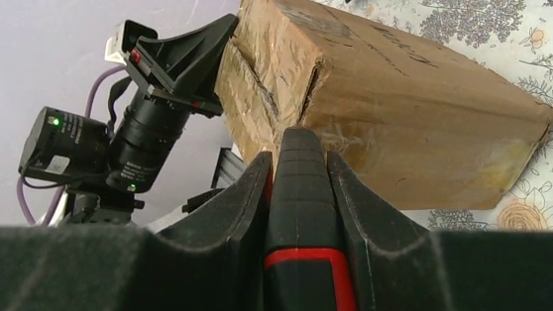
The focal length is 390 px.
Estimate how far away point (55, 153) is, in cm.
33.7
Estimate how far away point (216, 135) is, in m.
0.862
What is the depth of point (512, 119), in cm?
27.2
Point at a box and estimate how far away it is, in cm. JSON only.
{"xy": [435, 131], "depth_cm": 24.7}
